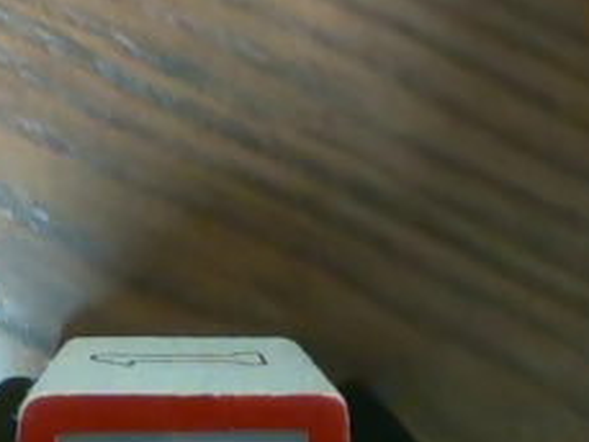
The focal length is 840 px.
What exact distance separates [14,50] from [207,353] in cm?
4.5

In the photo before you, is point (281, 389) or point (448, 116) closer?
point (281, 389)

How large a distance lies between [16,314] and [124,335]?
0.54 inches

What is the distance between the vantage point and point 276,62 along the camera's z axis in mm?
107

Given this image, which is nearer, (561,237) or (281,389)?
(281,389)

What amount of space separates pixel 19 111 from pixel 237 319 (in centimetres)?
3.8

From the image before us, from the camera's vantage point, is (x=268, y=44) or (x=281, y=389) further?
(x=268, y=44)

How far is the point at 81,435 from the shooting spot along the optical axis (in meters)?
0.077

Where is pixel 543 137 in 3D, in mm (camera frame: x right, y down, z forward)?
(32, -11, 112)

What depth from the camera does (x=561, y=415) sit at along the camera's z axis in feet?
0.372

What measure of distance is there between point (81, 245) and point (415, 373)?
0.045 metres

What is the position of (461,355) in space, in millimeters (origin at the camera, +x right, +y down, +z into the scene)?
(20, 17, 111)

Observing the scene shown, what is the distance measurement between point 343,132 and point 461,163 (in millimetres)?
16

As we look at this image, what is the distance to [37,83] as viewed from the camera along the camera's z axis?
0.336 feet

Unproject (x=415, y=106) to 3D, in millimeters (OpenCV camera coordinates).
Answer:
(15, -15, 109)

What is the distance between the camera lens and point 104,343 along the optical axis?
0.331ft

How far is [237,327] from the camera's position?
10.7 centimetres

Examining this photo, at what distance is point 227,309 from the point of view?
0.350 feet

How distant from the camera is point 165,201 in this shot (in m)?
0.105

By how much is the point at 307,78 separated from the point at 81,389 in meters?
0.050

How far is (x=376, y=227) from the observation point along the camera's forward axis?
109 millimetres
